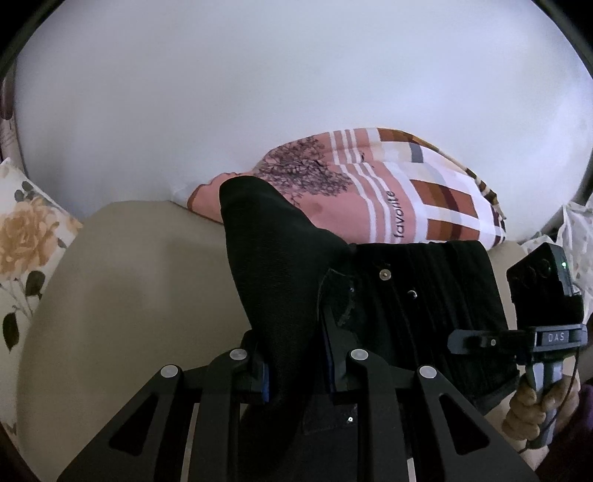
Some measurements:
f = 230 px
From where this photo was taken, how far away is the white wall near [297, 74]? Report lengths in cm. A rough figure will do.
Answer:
32 centimeters
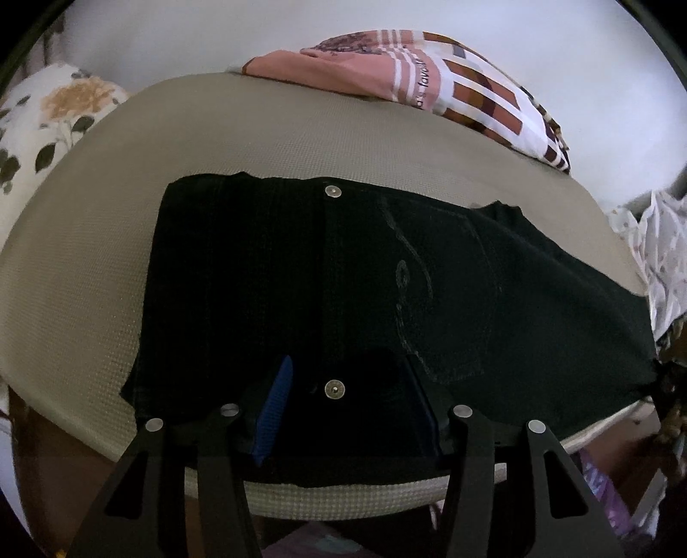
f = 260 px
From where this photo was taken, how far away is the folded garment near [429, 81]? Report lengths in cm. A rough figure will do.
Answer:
30 centimeters
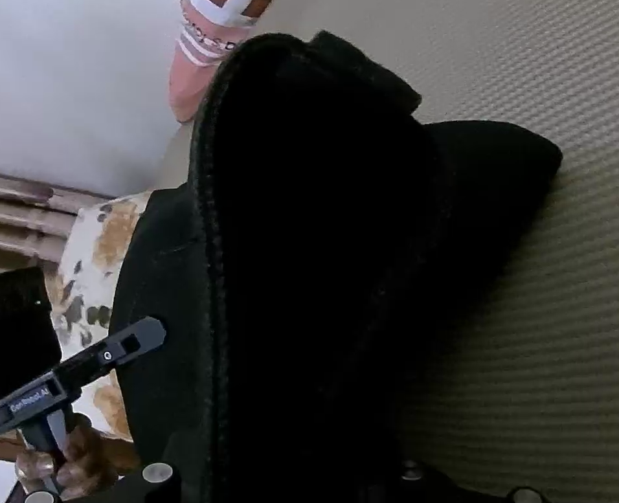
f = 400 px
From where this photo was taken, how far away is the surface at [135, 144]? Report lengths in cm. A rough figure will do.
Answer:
102 centimeters
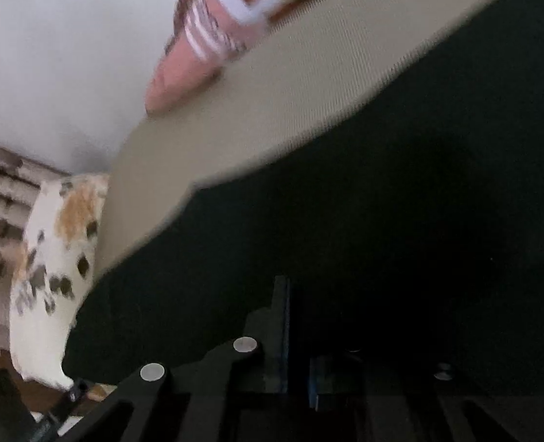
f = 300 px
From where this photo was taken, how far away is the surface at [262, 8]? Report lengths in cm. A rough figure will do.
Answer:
27 centimeters
